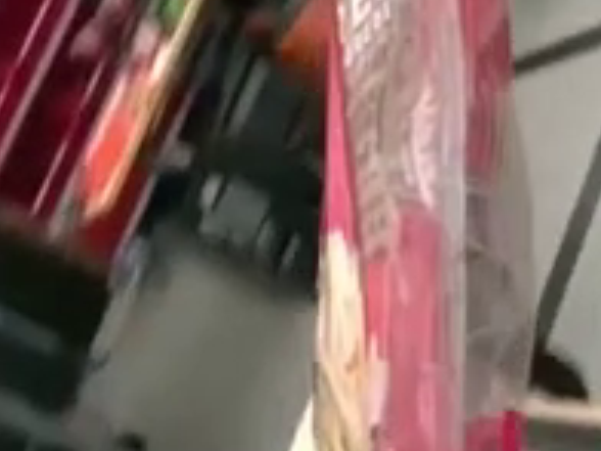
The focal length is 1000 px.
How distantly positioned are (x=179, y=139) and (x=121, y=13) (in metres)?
0.527

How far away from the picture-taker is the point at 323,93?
299.7 centimetres

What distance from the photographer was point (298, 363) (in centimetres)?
279.9

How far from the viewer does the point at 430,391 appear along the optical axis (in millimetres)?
73

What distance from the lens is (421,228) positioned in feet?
0.252

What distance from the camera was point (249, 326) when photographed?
128.62 inches

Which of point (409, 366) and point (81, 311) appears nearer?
point (409, 366)

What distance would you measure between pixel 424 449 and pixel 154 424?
3.635 m

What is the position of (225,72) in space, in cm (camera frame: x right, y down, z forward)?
(-23.1, -45.8, 308.2)

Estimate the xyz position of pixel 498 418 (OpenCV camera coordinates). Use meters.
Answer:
(0.015, 0.014, 0.073)

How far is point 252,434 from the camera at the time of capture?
283.9 cm

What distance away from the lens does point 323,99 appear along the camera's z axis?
117.91 inches

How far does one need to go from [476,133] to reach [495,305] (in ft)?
0.044

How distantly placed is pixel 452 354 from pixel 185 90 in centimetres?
307.1

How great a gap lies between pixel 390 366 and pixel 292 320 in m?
2.905

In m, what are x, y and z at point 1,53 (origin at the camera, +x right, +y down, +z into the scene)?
(-1.249, -0.707, 4.194)

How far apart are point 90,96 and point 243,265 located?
145.2cm

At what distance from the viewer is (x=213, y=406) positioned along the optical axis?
320.9 centimetres

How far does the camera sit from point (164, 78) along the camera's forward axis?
117.22 inches
